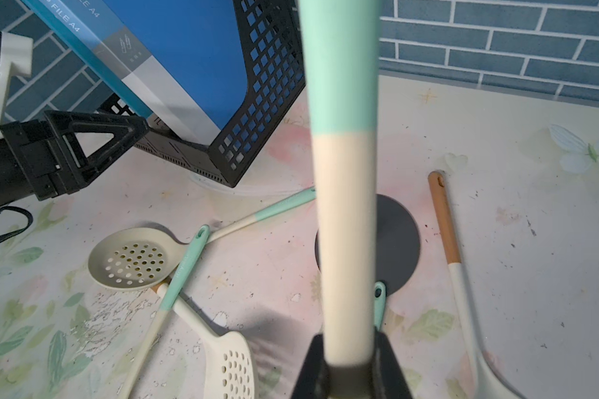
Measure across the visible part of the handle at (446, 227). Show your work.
Actual size: about 12.0 cm
Endpoints: (434, 171), (454, 262)
Size in the image = sqrt((454 - 434)^2 + (262 - 171)^2) = 93 px
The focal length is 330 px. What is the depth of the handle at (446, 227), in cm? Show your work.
Distance = focal length * actual size / size in the image = 330 * 12.0 / 93 = 42.6 cm
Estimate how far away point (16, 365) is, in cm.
42.1
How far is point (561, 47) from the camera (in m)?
0.48
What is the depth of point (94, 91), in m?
0.73
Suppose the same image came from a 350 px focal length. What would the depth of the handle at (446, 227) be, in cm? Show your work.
Distance = focal length * actual size / size in the image = 350 * 12.0 / 93 = 45.2 cm
